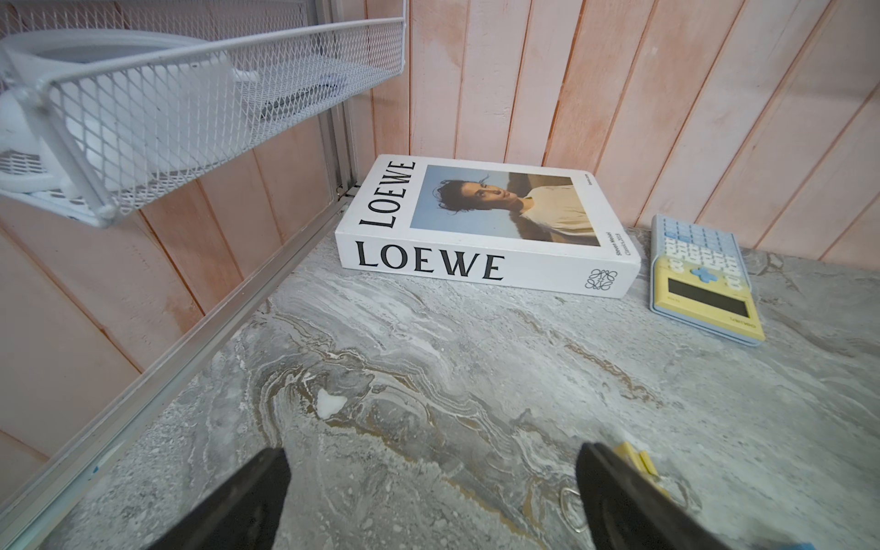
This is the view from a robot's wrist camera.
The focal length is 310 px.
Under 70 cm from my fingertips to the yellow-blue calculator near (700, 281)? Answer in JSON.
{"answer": true}
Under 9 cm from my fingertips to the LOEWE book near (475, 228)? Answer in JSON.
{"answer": false}
